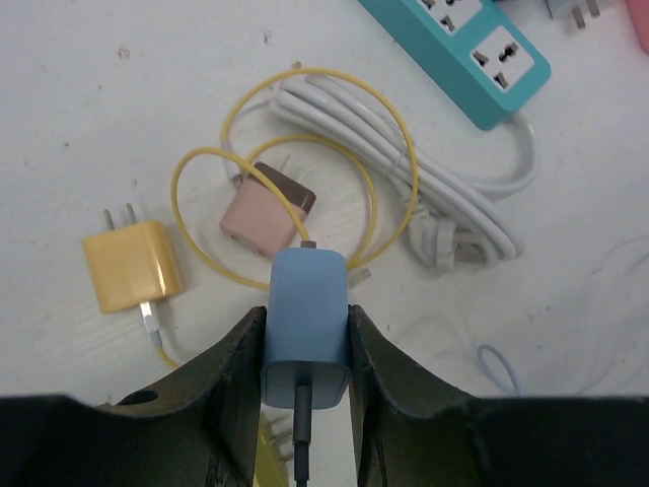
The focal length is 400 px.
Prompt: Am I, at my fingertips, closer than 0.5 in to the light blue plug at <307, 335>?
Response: No.

